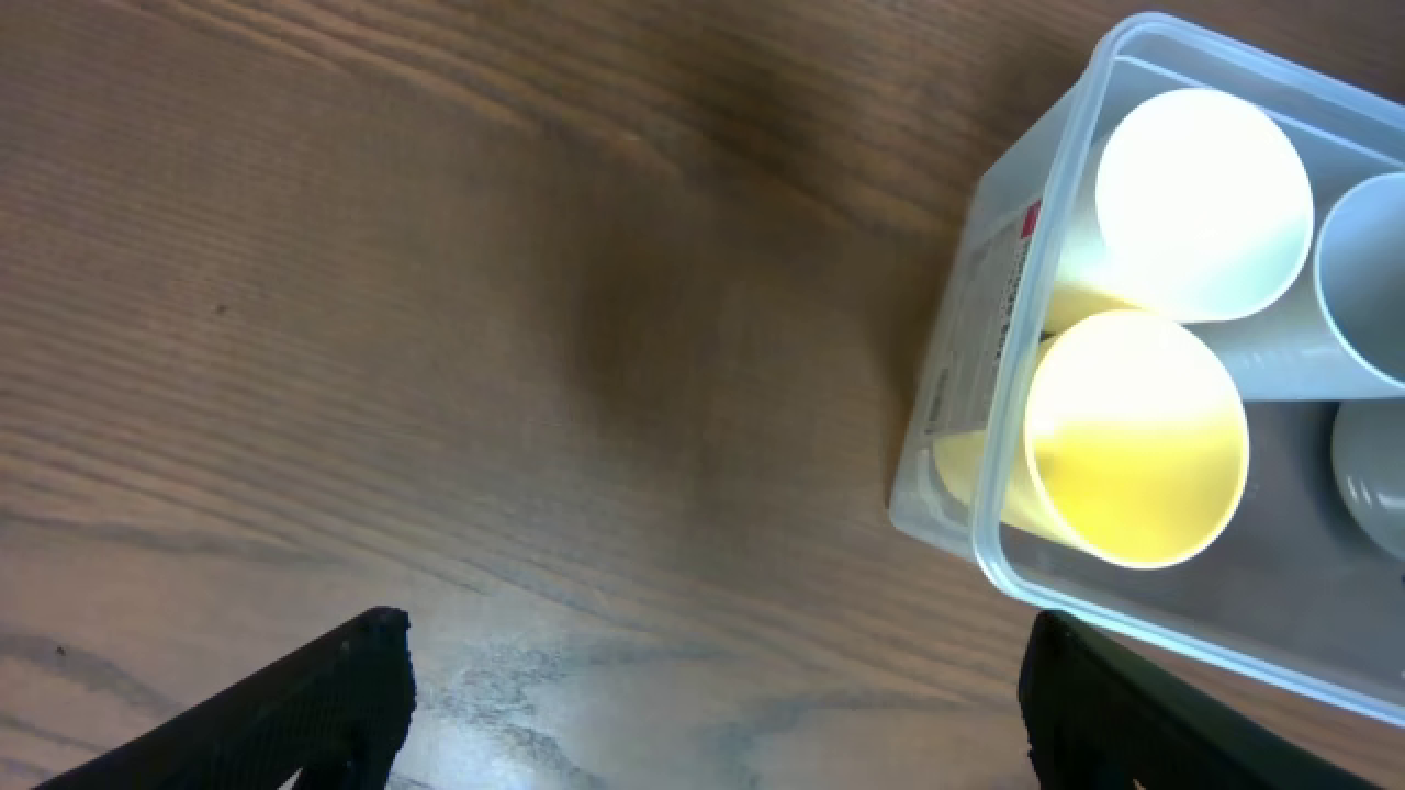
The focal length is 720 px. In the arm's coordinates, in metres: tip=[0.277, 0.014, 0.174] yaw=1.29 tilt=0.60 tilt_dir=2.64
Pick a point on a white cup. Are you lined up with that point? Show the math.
White cup: pixel (1188, 240)
Spot straight below the gripper: (633, 539)
Gap right in the picture ≈ 0.170 m
Gap up in the picture ≈ 0.101 m
Picture right, in the arm's axes = (cos(yaw), sin(yaw)) = (cos(1.29), sin(1.29)) = (0.277, 0.961)
Picture up, in the arm's axes = (-sin(yaw), cos(yaw)) = (-0.961, 0.277)
Move = gap right * picture right + gap up * picture up = 0.170 * (0.277, 0.961) + 0.101 * (-0.961, 0.277) = (-0.050, 0.191) m
Goal = tip + move = (0.277, 0.014) + (-0.050, 0.191) = (0.227, 0.205) m
Distance to move = sqrt((-0.050)^2 + 0.191^2) = 0.197 m
Lined up (within 0.02 m)? 0.197 >= 0.02, so no
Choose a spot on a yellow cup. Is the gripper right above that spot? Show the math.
Yellow cup: pixel (1129, 472)
Spot straight below the gripper: (633, 539)
Gap right in the picture ≈ 0.172 m
Gap up in the picture ≈ 0.027 m
Picture right, in the arm's axes = (cos(yaw), sin(yaw)) = (cos(1.29), sin(1.29)) = (0.277, 0.961)
Picture up, in the arm's axes = (-sin(yaw), cos(yaw)) = (-0.961, 0.277)
Move = gap right * picture right + gap up * picture up = 0.172 * (0.277, 0.961) + 0.027 * (-0.961, 0.277) = (0.022, 0.173) m
Goal = tip + move = (0.277, 0.014) + (0.022, 0.173) = (0.299, 0.187) m
Distance to move = sqrt(0.022^2 + 0.173^2) = 0.174 m
Lined up (within 0.02 m)? 0.174 >= 0.02, so no
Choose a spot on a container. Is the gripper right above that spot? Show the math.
Container: pixel (1280, 606)
Spot straight below the gripper: (633, 539)
Gap right in the picture ≈ 0.284 m
Gap up in the picture ≈ -0.029 m
Picture right, in the arm's axes = (cos(yaw), sin(yaw)) = (cos(1.29), sin(1.29)) = (0.277, 0.961)
Picture up, in the arm's axes = (-sin(yaw), cos(yaw)) = (-0.961, 0.277)
Move = gap right * picture right + gap up * picture up = 0.284 * (0.277, 0.961) + (-0.029) * (-0.961, 0.277) = (0.107, 0.265) m
Goal = tip + move = (0.277, 0.014) + (0.107, 0.265) = (0.384, 0.279) m
Distance to move = sqrt(0.107^2 + 0.265^2) = 0.286 m
Lined up (within 0.02 m)? 0.286 >= 0.02, so no
